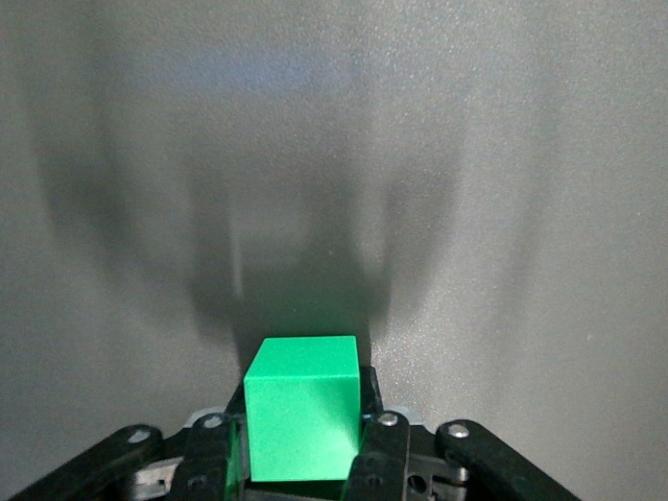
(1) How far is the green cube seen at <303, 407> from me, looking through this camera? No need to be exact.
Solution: 5 in
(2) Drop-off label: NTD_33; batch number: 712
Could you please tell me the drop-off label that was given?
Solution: NTD_33
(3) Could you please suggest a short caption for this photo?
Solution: Green cube in a robotic gripper
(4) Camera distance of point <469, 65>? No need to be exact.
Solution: 5 in
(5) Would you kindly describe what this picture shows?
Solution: A black gripper with metal screws holds a bright green cube in front of a plain grey surface marked with soft shadows.
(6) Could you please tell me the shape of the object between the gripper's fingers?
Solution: A cube
